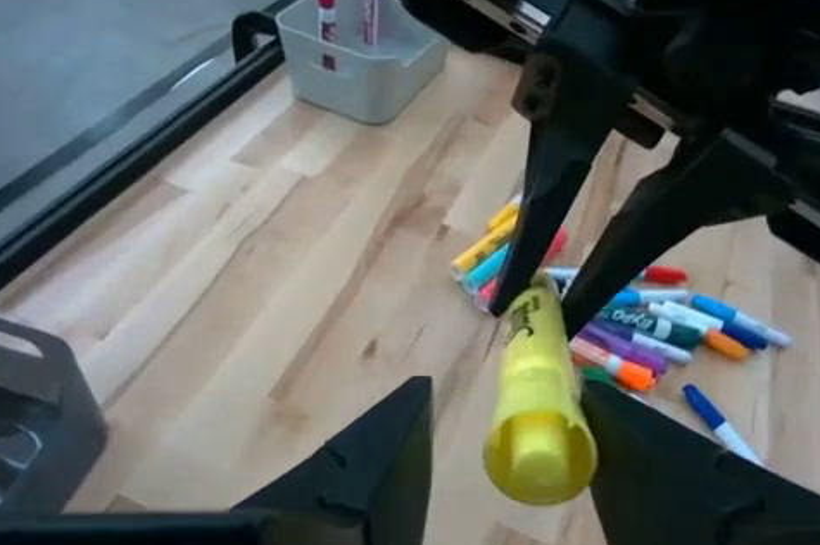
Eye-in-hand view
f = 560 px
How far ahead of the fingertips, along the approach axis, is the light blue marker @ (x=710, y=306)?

359 millimeters

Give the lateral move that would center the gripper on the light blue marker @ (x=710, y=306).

210 millimeters to the right

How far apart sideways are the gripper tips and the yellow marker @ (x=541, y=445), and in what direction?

3 millimeters to the right

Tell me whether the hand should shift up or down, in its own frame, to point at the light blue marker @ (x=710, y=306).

down

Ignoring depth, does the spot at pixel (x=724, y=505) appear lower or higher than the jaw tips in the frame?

lower

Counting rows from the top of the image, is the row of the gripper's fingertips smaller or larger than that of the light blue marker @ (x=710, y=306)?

larger

